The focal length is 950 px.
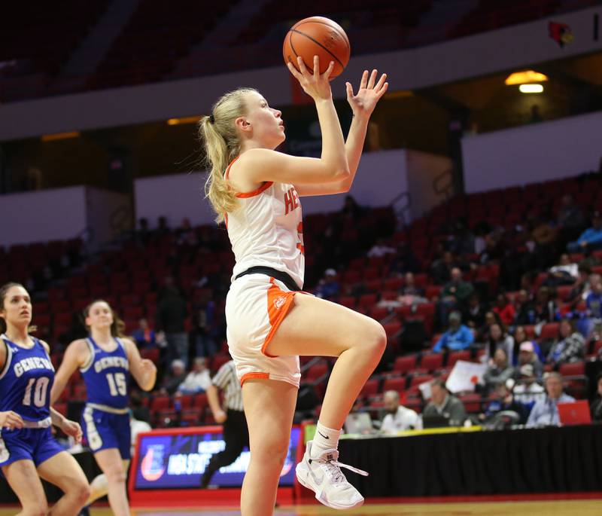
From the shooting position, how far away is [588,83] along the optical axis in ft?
66.6

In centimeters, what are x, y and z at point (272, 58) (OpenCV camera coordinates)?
(-64, -452, 2152)

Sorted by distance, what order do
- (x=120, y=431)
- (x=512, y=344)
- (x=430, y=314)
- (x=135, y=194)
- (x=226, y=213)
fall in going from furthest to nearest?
(x=135, y=194) → (x=430, y=314) → (x=512, y=344) → (x=120, y=431) → (x=226, y=213)

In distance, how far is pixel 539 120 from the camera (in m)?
22.0

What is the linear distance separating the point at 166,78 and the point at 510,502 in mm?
16167

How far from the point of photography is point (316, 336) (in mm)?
3500

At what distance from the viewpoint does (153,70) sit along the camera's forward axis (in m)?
23.0

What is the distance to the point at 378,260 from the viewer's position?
677 inches

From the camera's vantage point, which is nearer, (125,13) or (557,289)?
(557,289)

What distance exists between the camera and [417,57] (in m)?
20.4

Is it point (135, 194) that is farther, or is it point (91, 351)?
point (135, 194)

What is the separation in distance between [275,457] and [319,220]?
1596 centimetres

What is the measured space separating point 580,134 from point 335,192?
15921mm

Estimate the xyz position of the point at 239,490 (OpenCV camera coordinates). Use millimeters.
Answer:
(-682, 2586, 10547)

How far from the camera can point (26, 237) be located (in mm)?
23188

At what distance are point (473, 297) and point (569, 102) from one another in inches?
388

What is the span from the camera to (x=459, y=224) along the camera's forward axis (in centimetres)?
1662

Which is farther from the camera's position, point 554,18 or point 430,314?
point 554,18

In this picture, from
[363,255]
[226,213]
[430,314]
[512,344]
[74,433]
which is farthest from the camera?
[363,255]

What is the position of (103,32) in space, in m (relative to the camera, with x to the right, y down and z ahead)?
(-5.27, -6.02, 25.30)

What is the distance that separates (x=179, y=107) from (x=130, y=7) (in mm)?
5294

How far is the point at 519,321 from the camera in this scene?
12.6 meters

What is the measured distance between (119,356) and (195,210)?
1517 centimetres
